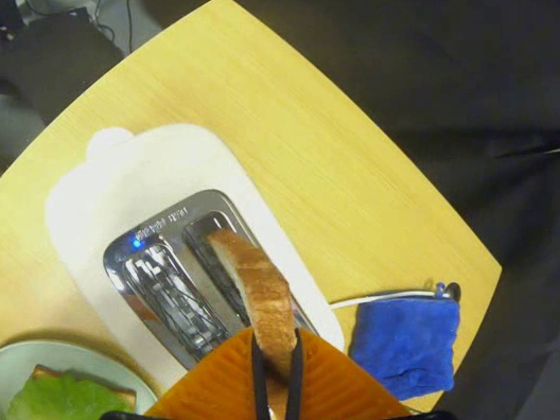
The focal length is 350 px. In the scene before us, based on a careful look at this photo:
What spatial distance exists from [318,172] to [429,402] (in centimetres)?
52.7

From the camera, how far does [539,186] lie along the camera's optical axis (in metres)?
0.628

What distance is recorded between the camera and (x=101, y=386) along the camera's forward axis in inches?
11.65

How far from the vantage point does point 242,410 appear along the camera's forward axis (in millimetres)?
85

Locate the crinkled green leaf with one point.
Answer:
(62, 406)

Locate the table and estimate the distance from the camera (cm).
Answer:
(263, 110), 42.3 cm

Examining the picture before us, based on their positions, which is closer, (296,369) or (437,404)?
(296,369)

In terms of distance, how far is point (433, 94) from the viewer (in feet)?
1.996

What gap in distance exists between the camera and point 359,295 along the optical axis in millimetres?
469

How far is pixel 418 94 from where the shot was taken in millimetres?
631

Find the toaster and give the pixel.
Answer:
(162,227)

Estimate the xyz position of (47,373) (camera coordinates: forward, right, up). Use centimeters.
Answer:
(26.2, -23.9, -19.8)

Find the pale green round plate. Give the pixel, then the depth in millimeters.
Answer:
(9, 371), 252 millimeters

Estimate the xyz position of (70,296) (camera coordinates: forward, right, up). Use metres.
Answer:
(0.318, -0.225, -0.110)

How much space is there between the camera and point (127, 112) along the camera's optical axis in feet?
1.148

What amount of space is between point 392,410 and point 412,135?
0.741 metres

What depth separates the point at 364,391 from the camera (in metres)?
0.094

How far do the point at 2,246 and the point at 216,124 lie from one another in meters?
0.297

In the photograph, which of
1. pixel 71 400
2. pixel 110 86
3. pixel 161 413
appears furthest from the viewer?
pixel 110 86

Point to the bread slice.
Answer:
(258,297)

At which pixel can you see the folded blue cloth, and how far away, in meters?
(406,345), 0.413 meters

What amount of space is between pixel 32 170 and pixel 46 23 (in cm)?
64.8

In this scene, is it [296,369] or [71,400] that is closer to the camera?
[296,369]
